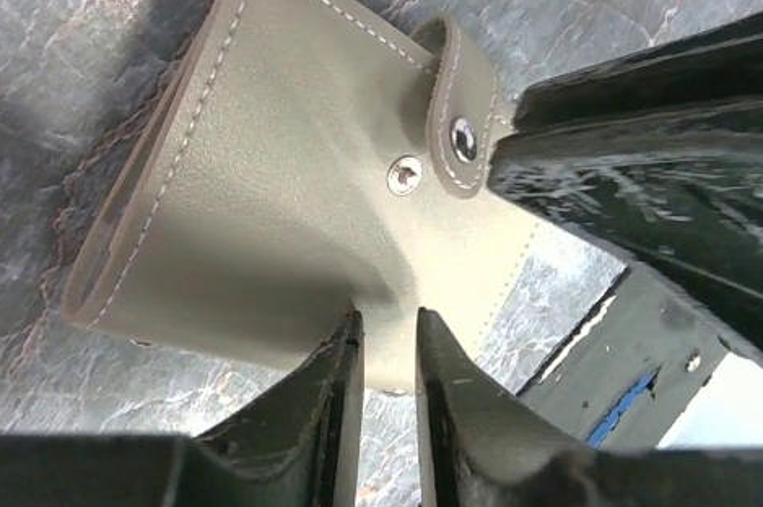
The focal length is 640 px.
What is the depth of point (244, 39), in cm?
11.0
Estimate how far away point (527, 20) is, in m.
0.169
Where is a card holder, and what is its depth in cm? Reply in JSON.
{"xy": [272, 177], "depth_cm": 12.1}
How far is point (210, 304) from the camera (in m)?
0.125
